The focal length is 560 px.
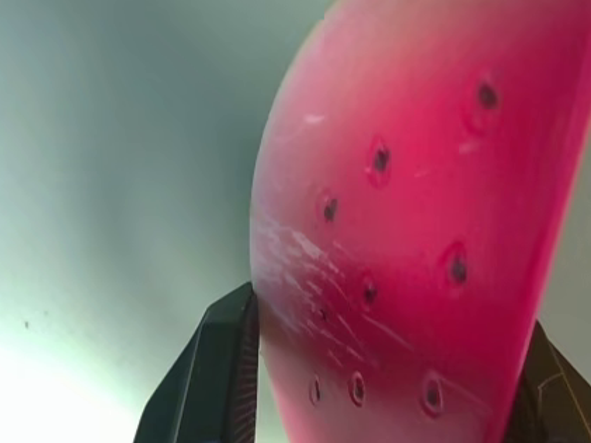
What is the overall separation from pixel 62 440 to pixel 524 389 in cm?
10.4

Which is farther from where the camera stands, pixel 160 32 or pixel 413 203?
pixel 160 32

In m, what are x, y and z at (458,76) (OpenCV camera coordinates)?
(0.020, -0.018, 0.068)

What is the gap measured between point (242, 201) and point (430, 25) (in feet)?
0.182

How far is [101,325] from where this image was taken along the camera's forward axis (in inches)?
4.69

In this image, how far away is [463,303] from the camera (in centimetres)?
7.3

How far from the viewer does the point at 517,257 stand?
0.216ft

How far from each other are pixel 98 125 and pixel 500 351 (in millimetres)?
81

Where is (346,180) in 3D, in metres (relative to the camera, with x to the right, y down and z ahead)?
(0.008, -0.006, 0.085)

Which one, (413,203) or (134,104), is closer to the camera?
(413,203)

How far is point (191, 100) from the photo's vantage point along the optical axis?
0.106 meters

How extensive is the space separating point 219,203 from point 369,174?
0.137 ft

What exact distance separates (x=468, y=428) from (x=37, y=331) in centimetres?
9.1

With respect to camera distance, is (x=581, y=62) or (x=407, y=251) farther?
(x=407, y=251)

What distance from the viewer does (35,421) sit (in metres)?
0.125

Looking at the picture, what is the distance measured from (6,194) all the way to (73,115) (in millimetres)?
21

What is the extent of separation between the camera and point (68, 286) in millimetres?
116

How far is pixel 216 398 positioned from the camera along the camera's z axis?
0.079m

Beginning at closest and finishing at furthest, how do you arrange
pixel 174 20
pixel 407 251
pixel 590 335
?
pixel 407 251 < pixel 174 20 < pixel 590 335

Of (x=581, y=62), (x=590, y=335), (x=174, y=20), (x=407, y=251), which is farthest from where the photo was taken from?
(x=590, y=335)

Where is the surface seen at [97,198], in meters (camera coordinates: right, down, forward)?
(-0.039, -0.004, 0.111)

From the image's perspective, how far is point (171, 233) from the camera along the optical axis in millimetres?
115

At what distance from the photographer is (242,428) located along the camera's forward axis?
0.284 feet
